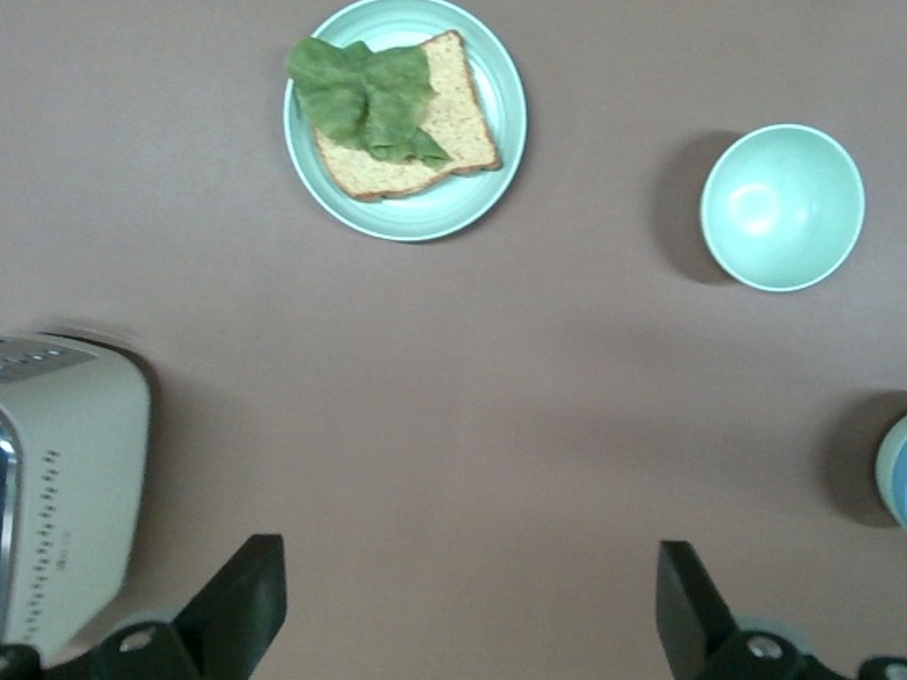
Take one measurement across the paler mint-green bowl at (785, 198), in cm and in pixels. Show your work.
True size ~ 13.4 cm
Edge pixels: (782, 125), (782, 290)
Size in pixels = 290 - 125 = 165 px
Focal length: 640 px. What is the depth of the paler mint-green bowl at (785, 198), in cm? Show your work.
Depth = focal length * true size / size in pixels = 640 * 13.4 / 165 = 52.0 cm
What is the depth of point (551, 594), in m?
0.605
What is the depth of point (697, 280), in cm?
57.4
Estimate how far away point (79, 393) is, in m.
0.467
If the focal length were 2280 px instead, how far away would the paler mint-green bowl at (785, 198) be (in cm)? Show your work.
Depth = focal length * true size / size in pixels = 2280 * 13.4 / 165 = 185.2 cm
